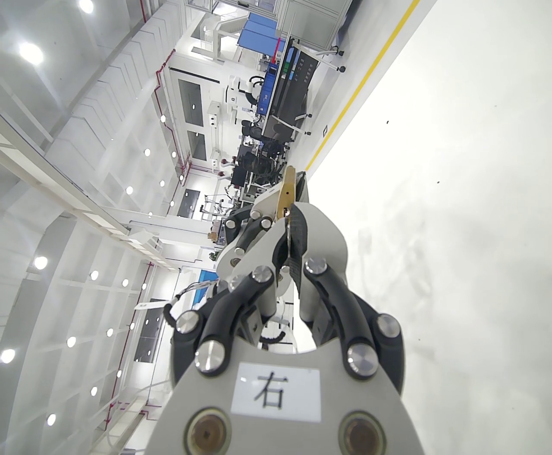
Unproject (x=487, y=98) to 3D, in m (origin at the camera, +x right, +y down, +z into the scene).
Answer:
(0.187, -0.105, 0.171)

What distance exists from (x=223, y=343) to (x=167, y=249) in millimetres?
6481

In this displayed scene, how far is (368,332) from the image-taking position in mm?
63

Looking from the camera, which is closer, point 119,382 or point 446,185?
point 446,185

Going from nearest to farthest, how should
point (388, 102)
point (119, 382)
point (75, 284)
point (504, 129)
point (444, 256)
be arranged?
point (504, 129) < point (444, 256) < point (388, 102) < point (75, 284) < point (119, 382)

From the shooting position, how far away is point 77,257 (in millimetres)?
3254

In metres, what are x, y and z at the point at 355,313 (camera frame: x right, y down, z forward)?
(0.026, 0.033, 0.068)

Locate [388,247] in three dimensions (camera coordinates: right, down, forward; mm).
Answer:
(143, 41, 265)

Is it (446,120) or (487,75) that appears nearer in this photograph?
(487,75)

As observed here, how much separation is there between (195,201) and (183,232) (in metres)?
1.75

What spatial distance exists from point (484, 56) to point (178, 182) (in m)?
6.57

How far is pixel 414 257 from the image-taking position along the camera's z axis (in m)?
0.23

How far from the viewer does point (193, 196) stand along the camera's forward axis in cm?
592.7

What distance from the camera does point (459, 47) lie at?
0.20 m

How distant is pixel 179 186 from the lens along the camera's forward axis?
5.92 meters

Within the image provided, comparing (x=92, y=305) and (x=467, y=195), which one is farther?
(x=92, y=305)

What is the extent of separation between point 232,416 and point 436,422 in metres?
0.24

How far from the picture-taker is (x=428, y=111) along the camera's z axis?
0.766 ft

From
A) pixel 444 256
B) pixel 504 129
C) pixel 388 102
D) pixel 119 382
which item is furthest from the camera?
pixel 119 382

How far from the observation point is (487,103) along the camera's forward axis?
0.17 meters

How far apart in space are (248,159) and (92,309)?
4.24 m

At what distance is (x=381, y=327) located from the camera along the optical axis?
0.07m

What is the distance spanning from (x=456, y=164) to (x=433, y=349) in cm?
17.9
